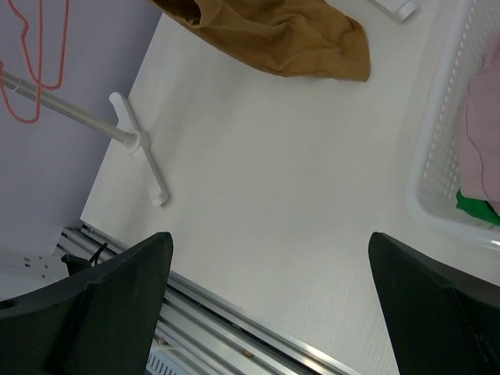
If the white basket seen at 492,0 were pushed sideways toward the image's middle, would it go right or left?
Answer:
Left.
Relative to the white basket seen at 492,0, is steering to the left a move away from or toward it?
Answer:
Away from.
